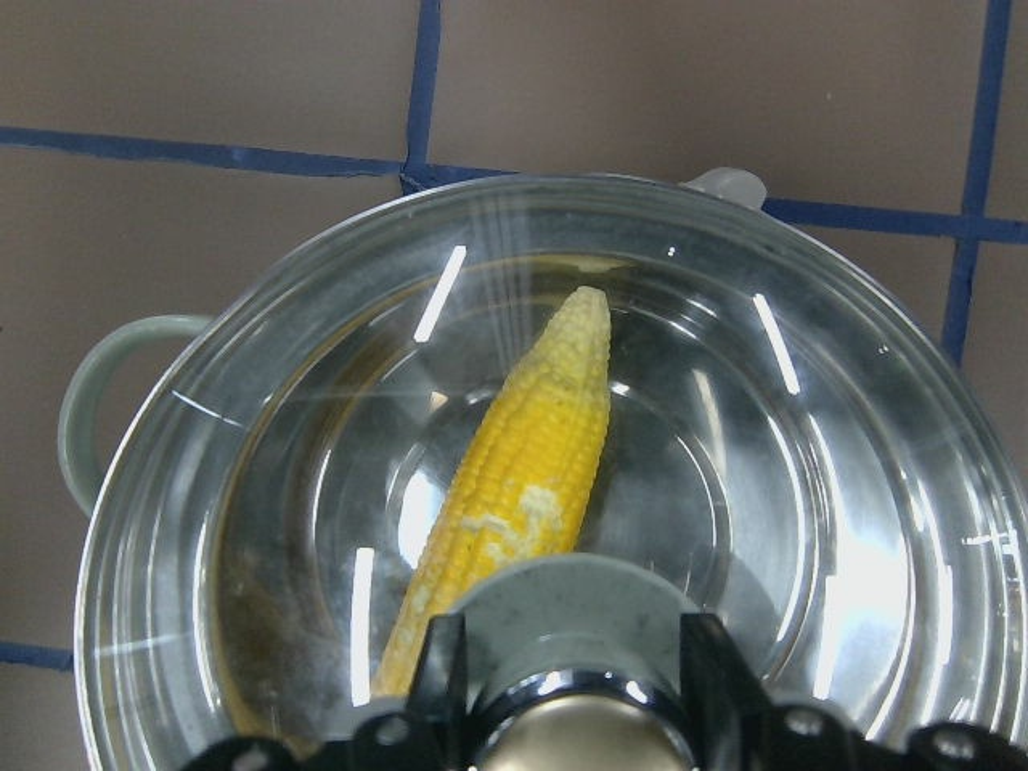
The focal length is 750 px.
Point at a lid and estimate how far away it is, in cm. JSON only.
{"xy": [805, 469], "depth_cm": 27.2}
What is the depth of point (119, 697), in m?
0.199
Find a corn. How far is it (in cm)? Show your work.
Location: (516, 501)
Edges: (454, 477), (578, 532)
Size in pixels = √((578 - 454)² + (532 - 477)²) = 136 px
Actual size ≈ 4.5 cm
Distance = focal length × actual size / size in pixels = 750 × 4.5 / 136 = 24.8 cm
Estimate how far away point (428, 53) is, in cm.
32.6
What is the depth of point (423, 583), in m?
0.247
